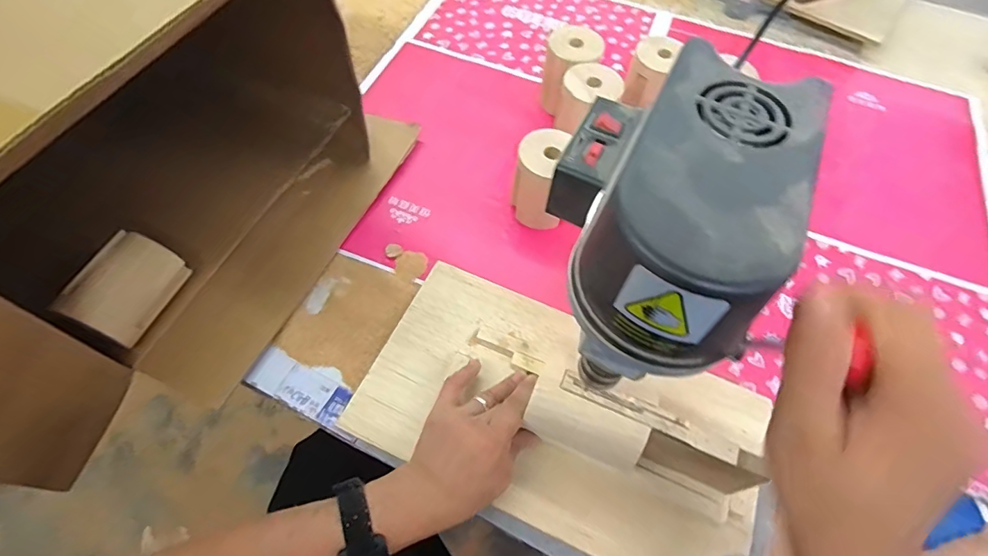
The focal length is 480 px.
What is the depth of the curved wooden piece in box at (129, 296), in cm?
50.8
